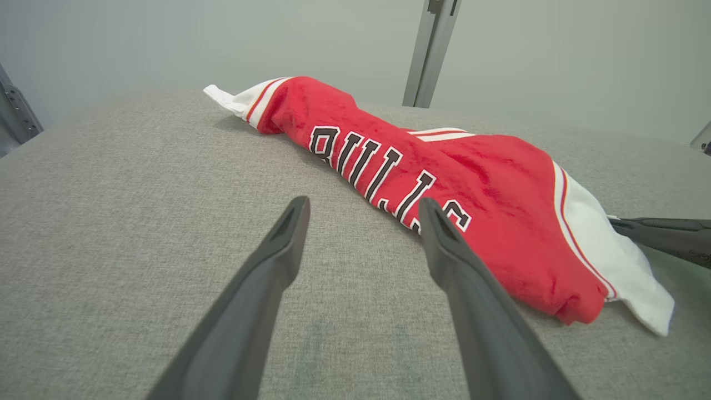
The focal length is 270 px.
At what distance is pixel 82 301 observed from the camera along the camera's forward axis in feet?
0.472

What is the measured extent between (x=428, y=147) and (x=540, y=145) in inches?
8.66

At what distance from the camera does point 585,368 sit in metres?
0.149

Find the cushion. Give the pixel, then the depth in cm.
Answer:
(111, 195), 20.3 cm

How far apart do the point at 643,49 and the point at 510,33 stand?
0.376 m

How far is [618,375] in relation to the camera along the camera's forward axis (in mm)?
148

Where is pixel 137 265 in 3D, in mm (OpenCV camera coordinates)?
(-136, 46, 163)

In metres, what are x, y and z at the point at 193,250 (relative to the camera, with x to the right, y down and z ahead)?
(-0.106, 0.038, 0.175)

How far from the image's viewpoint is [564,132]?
400mm

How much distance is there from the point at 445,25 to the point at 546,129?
0.345 meters

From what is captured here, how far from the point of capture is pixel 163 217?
19.1 cm

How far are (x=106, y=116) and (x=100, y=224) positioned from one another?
0.622 ft

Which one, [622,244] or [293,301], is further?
[622,244]

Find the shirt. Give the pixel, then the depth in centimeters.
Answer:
(488, 183), 20.9 centimeters

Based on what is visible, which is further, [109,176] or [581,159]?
[581,159]

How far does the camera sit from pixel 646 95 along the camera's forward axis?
722mm

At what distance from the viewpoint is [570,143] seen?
0.362m

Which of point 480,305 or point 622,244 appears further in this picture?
point 622,244

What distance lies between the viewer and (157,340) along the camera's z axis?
0.448 ft
